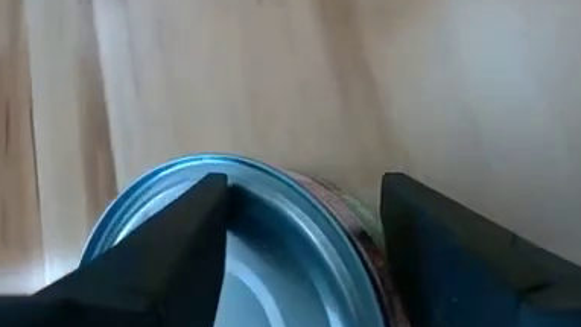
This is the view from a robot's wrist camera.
Say how far the tool tip is from the lid @ <263, 291>.
Answer: 1 inch
